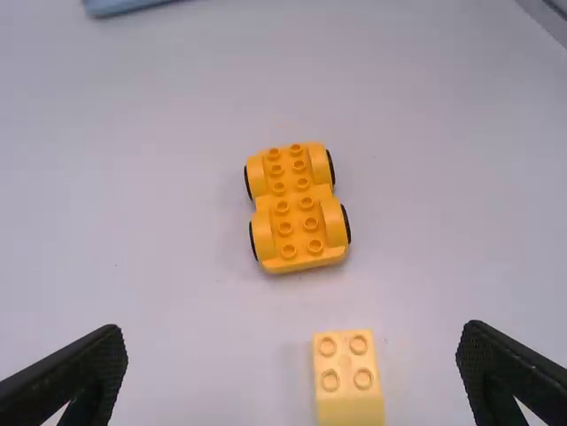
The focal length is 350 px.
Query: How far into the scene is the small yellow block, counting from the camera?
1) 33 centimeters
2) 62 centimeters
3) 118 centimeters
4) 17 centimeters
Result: 4
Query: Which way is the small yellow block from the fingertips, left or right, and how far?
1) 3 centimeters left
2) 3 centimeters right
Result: 2
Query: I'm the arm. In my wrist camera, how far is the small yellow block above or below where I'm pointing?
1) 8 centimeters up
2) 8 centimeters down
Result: 2
